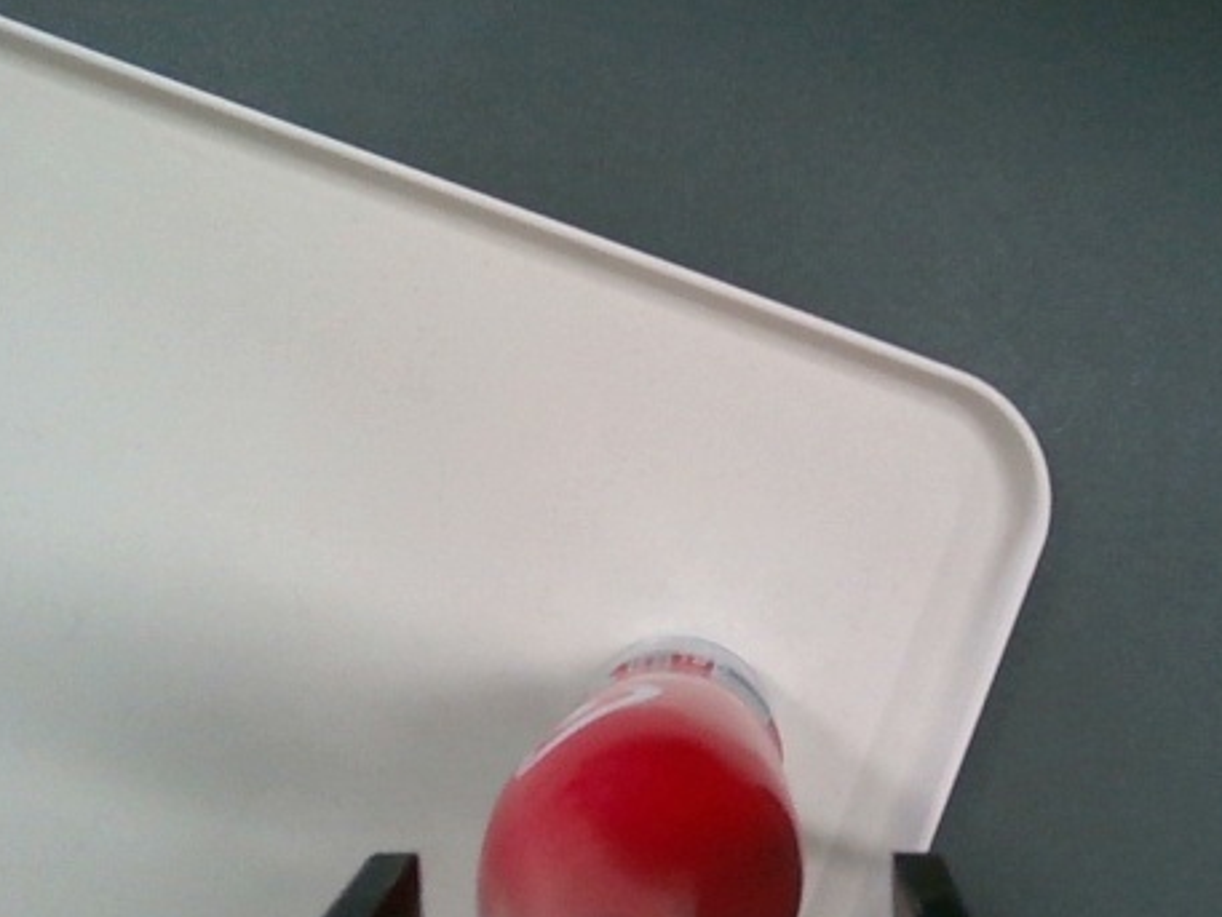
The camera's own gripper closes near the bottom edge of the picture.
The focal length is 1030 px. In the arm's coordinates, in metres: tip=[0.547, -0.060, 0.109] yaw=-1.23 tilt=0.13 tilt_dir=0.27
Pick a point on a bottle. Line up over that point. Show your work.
Bottle: pixel (643, 870)
Going straight down, the gripper lands at: (643, 889)
Offset right in the picture: about 0.000 m
Offset up in the picture: about 0.007 m
Picture right, in the arm's axes = (cos(yaw), sin(yaw)) = (cos(-1.23), sin(-1.23)) = (0.334, -0.942)
Picture up, in the arm's axes = (-sin(yaw), cos(yaw)) = (0.942, 0.334)
Move = offset right * picture right + offset up * picture up = 0.000 * (0.334, -0.942) + 0.007 * (0.942, 0.334) = (0.007, 0.002) m
New position = tip + move = (0.547, -0.060) + (0.007, 0.002) = (0.554, -0.058) m
Distance to move = sqrt(0.007^2 + 0.002^2) = 0.007 m
Lined up before the move (within 0.02 m)? 0.007 < 0.02, so yes
